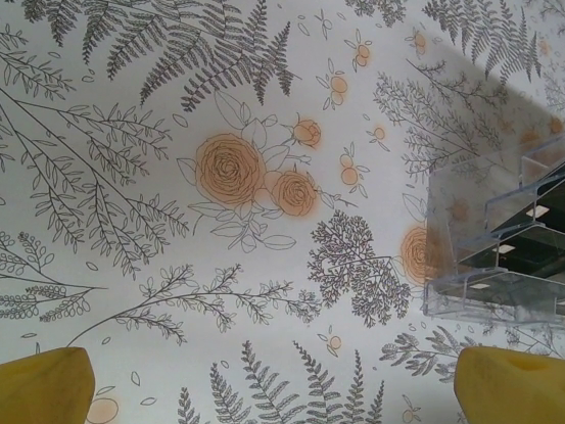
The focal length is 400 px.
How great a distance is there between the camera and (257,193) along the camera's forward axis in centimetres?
22.3

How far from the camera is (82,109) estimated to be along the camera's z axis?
0.610ft

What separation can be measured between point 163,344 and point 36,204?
8.5cm

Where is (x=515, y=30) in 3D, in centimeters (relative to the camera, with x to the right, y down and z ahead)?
(22.0, -17.1, 37.4)

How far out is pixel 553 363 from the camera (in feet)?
0.257

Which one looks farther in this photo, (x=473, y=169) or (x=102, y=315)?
(x=473, y=169)

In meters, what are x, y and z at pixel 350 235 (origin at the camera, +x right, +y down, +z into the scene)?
(0.043, 0.015, 0.248)

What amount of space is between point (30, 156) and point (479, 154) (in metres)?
0.309

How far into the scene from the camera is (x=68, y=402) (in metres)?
0.084

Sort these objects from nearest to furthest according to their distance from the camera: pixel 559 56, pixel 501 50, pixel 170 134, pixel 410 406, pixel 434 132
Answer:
pixel 170 134
pixel 410 406
pixel 434 132
pixel 501 50
pixel 559 56

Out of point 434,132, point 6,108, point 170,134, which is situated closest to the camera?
point 6,108

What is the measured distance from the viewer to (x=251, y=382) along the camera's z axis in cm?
20.5

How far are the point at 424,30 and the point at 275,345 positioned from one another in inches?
10.34

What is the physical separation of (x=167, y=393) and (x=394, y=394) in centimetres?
14.2

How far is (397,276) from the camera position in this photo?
26.1cm

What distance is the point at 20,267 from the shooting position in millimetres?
165

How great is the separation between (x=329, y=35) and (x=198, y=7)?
0.291 ft

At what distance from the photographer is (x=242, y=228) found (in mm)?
215

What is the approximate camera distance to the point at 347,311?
0.784ft

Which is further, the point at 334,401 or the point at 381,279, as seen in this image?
the point at 381,279

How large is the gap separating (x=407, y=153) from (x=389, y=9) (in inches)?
4.35

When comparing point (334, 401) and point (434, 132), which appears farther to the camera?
point (434, 132)

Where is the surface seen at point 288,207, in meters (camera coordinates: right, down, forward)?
(0.004, -0.002, 0.231)
